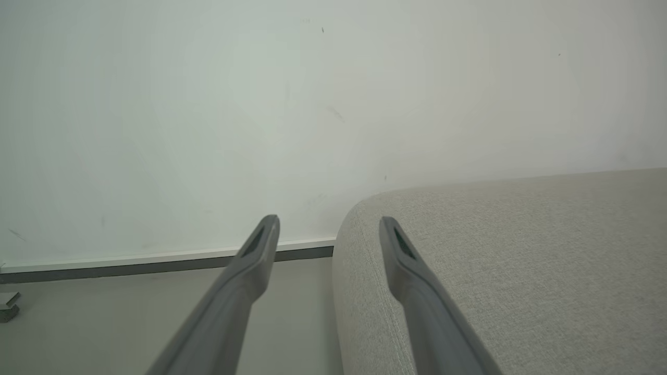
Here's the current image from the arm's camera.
what is distance of the spot at (345, 257) to the camera
Use cm. Format: JSON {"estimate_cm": 39.0}
Need depth of the spot at (250, 168) from the camera. Use cm. Format: JSON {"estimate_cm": 63.3}
What's the 3D distance the spot at (250, 168) to the spot at (266, 237)? Use cm. Format: JSON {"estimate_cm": 57.8}
From the camera's point of view, is the spot at (482, 262) or the spot at (579, 189) farther away? Format: JSON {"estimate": "spot at (579, 189)"}
